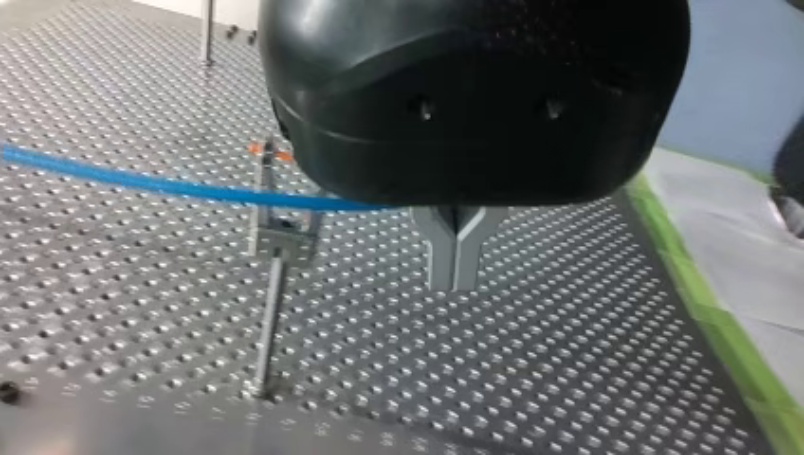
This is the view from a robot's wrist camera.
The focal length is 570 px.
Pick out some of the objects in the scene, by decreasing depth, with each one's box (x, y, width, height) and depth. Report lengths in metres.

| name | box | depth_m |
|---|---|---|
| metal post | [201, 0, 13, 64] | 0.700 |
| green tape | [628, 174, 176, 281] | 0.464 |
| metal post | [254, 250, 32, 148] | 0.301 |
| metal clamp stand | [250, 138, 72, 260] | 0.286 |

